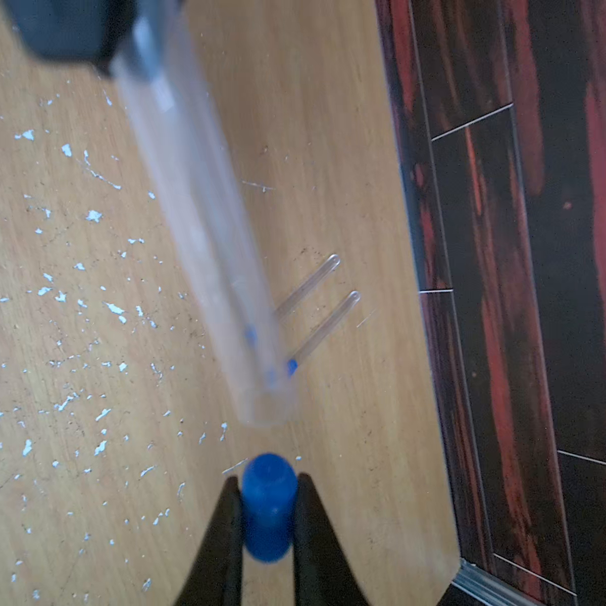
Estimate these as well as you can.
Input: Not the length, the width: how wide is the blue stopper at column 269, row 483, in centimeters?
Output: Around 1.2 centimeters.
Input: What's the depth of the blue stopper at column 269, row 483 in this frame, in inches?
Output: Around 3.2 inches.
